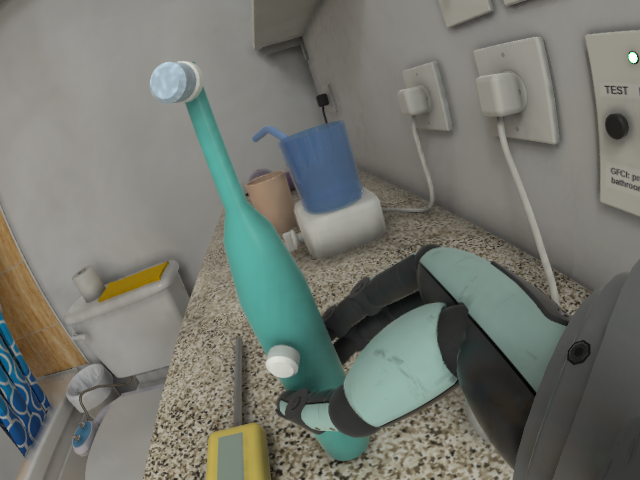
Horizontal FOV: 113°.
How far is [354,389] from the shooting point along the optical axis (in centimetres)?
8.2

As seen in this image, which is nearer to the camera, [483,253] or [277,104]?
[483,253]

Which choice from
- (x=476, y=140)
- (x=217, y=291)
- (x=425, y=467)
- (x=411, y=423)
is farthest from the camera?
(x=217, y=291)

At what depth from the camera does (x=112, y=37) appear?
0.76 meters

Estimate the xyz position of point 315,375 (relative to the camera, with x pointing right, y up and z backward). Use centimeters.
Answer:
(-0.2, -5.5, -12.4)

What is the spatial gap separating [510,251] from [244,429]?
0.29m

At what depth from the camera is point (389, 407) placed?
7.5 cm

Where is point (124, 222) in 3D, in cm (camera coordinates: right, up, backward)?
(-67.4, 6.0, -97.5)

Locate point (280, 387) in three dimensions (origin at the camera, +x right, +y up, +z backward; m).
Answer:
(-0.031, -0.115, -0.233)

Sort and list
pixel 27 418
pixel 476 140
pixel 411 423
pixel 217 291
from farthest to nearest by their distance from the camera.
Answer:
pixel 27 418
pixel 217 291
pixel 476 140
pixel 411 423

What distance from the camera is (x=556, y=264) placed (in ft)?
0.80

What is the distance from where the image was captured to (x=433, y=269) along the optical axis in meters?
0.10

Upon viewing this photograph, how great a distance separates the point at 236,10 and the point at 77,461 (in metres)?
1.79

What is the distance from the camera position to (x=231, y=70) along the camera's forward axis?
0.89 metres

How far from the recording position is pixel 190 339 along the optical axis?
32.9 centimetres

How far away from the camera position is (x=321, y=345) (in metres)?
0.12

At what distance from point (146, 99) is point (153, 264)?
1.858ft

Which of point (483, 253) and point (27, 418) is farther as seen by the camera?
point (27, 418)

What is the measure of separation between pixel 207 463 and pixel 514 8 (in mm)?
390

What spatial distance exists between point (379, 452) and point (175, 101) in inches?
7.76

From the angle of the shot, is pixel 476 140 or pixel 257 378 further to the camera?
pixel 476 140

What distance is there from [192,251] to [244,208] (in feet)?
3.42

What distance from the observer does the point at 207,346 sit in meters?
0.31
